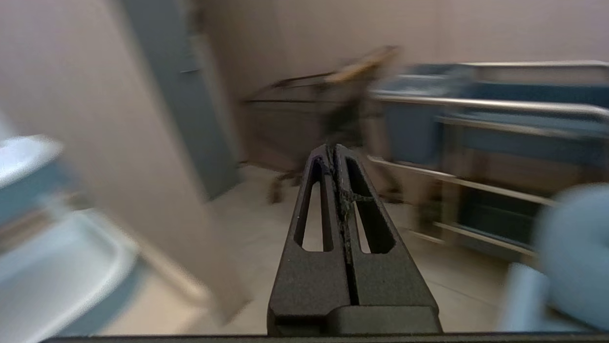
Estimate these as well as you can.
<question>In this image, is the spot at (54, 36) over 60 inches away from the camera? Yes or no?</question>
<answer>No.</answer>
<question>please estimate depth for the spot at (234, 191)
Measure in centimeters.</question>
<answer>231.6 centimeters from the camera.</answer>
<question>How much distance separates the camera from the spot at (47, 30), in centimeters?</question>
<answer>Looks like 85.8 centimeters.</answer>
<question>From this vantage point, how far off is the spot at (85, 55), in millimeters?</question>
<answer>The spot at (85, 55) sits about 925 millimeters away.</answer>
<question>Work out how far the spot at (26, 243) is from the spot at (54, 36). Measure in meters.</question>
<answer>My estimate is 0.560 meters.</answer>
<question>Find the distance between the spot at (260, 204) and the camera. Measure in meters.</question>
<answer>Its depth is about 2.159 meters.</answer>
